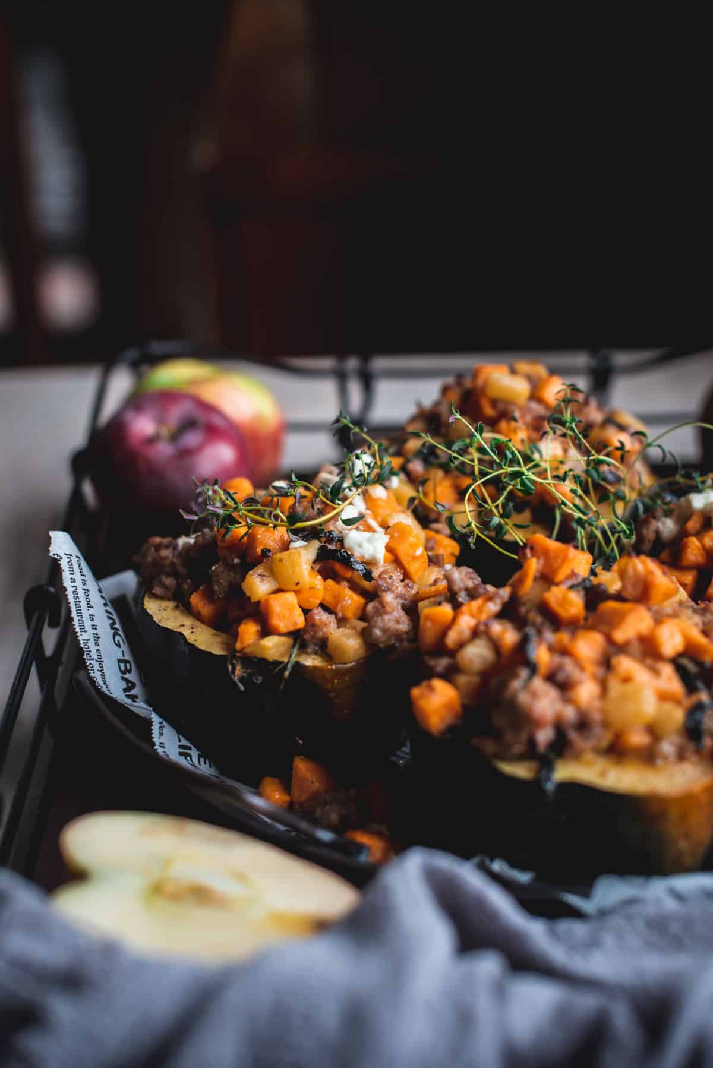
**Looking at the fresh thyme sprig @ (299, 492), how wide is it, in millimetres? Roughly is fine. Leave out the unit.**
25

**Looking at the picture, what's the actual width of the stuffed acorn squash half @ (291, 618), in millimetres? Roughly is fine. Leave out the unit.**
116

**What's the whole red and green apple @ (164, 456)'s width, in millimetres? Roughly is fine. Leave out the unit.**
69

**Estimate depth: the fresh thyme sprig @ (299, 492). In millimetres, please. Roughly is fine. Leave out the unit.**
545

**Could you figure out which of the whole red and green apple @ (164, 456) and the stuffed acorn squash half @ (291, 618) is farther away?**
whole red and green apple

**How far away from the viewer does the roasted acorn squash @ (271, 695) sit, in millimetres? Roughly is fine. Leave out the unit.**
504

